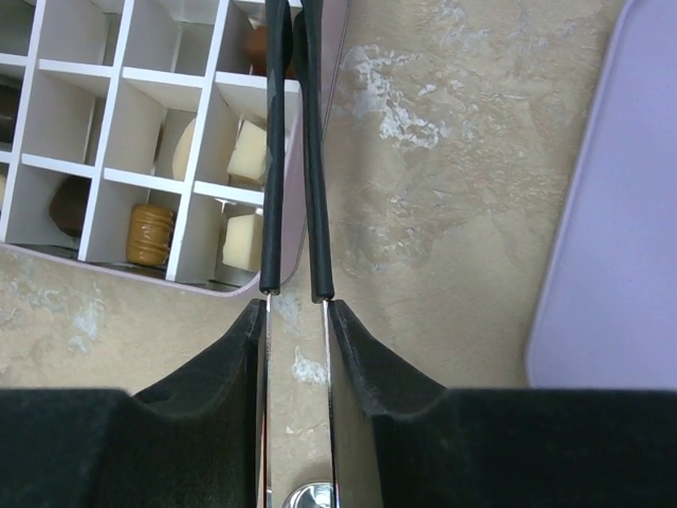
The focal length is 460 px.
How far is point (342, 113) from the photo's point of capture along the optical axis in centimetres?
24.3

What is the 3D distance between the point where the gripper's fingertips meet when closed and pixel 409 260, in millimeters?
102

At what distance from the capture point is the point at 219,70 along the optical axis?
200 mm

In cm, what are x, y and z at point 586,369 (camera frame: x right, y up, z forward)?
(11.7, -5.5, 22.4)

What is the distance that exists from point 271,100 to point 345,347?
77 millimetres

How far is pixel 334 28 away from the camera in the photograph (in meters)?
0.228

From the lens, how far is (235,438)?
67 mm

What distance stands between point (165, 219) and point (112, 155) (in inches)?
1.66

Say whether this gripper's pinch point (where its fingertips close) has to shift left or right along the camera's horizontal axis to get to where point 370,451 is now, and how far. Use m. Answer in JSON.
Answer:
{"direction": "right", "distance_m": 0.017}

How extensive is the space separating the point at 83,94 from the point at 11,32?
52 mm

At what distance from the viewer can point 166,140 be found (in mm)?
249

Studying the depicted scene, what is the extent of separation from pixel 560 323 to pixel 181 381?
198 millimetres

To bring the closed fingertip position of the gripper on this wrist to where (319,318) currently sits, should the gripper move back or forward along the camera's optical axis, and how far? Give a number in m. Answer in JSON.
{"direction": "forward", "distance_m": 0.093}

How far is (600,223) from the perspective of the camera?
0.225 m

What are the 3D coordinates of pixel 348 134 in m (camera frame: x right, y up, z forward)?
(0.005, 0.062, 0.242)

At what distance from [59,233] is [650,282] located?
0.972 ft

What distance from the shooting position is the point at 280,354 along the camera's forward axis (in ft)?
0.799

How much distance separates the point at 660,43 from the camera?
22.4cm

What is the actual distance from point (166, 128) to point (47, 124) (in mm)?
59

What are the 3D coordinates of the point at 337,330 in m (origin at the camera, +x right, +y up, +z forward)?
(0.000, -0.019, 0.113)

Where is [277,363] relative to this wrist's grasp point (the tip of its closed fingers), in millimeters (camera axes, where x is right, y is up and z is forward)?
(-20, -41, 95)

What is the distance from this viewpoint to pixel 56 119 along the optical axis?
8.86 inches
